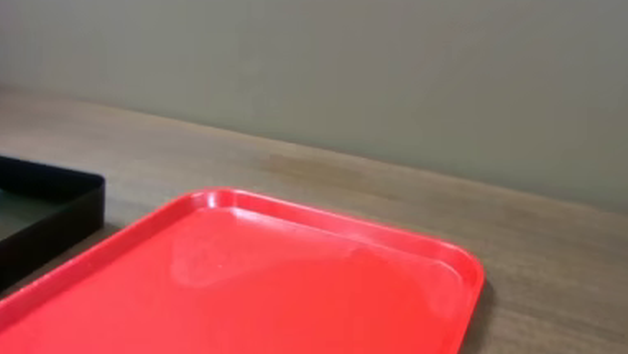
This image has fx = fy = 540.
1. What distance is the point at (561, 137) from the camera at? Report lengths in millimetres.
575 mm.
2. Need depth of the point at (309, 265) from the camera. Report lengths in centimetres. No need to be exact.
Estimated at 46 cm.
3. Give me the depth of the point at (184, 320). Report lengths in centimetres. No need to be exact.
Around 39 cm.
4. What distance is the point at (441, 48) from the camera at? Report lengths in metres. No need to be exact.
About 0.60 m from the camera.
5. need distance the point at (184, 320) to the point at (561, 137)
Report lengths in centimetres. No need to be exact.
roughly 44 cm
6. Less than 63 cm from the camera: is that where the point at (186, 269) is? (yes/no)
yes
